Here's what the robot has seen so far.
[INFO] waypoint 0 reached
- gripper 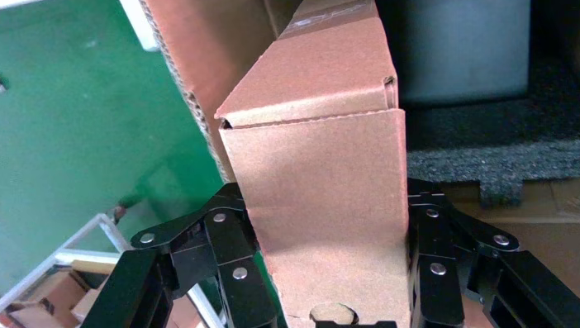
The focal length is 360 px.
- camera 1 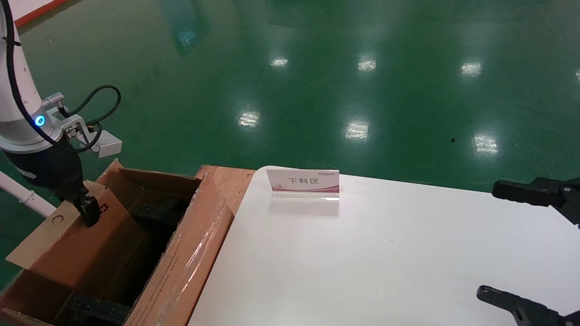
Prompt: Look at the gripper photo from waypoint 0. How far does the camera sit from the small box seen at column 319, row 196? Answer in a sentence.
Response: From where the picture was taken, the small box seen at column 319, row 196 is about 4.6 inches away.

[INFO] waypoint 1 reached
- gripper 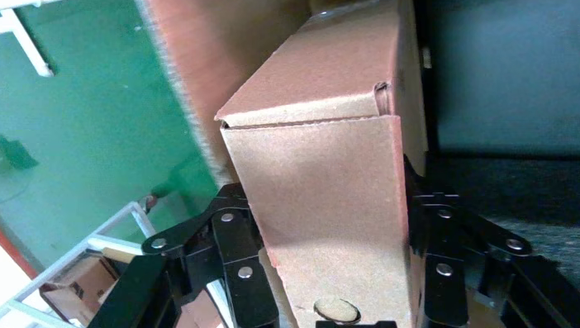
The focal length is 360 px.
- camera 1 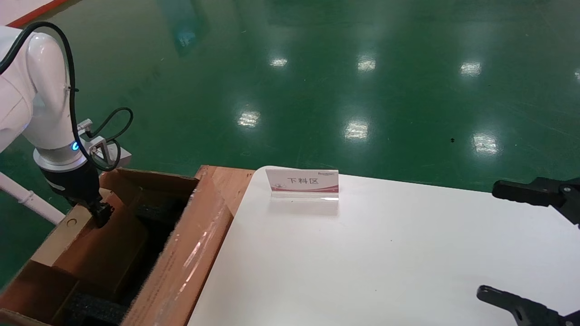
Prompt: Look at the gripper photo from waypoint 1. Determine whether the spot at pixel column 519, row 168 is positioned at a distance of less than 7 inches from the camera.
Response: No

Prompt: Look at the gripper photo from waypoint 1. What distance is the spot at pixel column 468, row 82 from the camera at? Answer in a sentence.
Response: The estimated depth of the spot at pixel column 468, row 82 from the camera is 12.4 inches.

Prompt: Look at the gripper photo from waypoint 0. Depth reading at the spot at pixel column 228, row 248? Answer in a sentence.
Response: The spot at pixel column 228, row 248 has a depth from the camera of 4.4 inches.

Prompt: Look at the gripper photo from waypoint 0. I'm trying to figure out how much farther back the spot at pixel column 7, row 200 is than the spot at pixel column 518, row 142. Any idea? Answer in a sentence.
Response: The spot at pixel column 7, row 200 is farther from the camera than the spot at pixel column 518, row 142 by 82.9 inches.

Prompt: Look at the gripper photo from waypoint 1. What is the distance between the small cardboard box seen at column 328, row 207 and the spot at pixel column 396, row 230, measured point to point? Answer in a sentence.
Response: The small cardboard box seen at column 328, row 207 and the spot at pixel column 396, row 230 sit about 0.9 inches from each other.

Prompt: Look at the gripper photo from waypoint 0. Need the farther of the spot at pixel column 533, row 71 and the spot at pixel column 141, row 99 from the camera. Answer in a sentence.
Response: Between the spot at pixel column 533, row 71 and the spot at pixel column 141, row 99, the greater distance from the camera belongs to the spot at pixel column 141, row 99.

